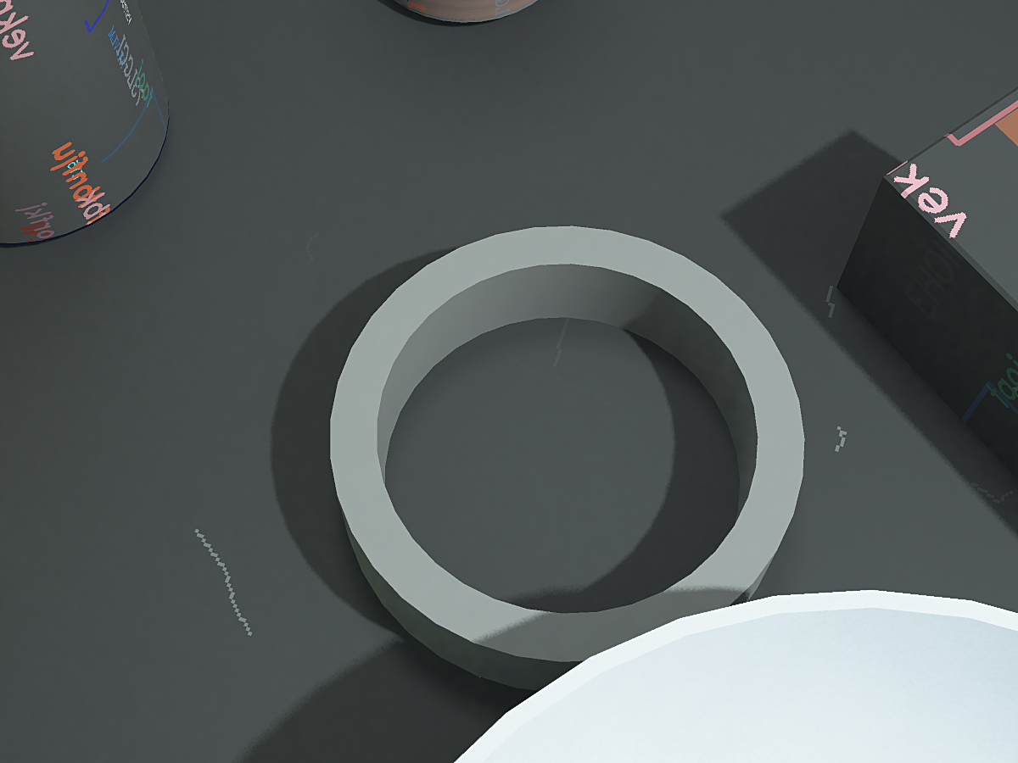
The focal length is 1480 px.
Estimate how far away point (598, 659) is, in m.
0.240
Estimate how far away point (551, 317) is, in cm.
33.3
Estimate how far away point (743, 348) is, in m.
0.304
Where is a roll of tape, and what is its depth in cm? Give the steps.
Position in the image: (574, 289)
Endpoints: (347, 533), (778, 350)
Apparent size = √((778 − 347)² + (533 − 350)²) = 468 px
True size ≈ 9.5 cm
Distance from the camera = focal length × true size ÷ apparent size = 1480 × 9.5 ÷ 468 = 30.0 cm
